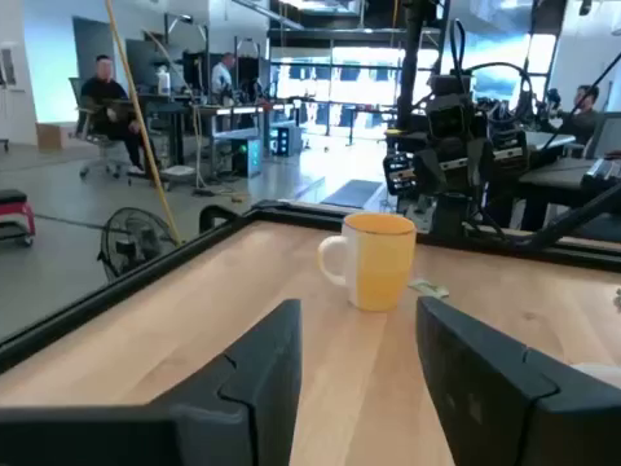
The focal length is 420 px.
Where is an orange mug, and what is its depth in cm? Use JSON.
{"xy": [375, 241], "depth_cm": 46.1}
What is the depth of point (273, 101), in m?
4.916
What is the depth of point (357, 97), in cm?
505.6
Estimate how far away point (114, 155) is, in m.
5.777
